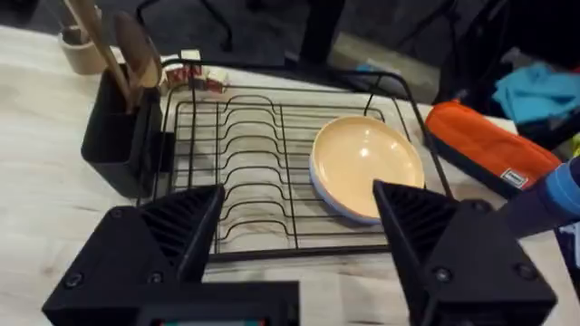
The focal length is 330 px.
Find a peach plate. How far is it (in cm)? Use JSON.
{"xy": [363, 153], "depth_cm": 52.8}
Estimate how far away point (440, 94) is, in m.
2.028
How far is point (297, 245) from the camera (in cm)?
46.2
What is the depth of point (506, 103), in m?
1.730
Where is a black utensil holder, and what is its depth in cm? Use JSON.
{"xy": [118, 149], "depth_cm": 43.1}
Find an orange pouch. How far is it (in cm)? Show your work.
Pixel: (492, 153)
Edge pixels: (473, 176), (500, 127)
Size in pixels = √((500 − 473)² + (176 − 127)²) = 56 px
Actual size ≈ 9.9 cm
Distance from the camera = focal length × actual size / size in pixels = 330 × 9.9 / 56 = 58.3 cm
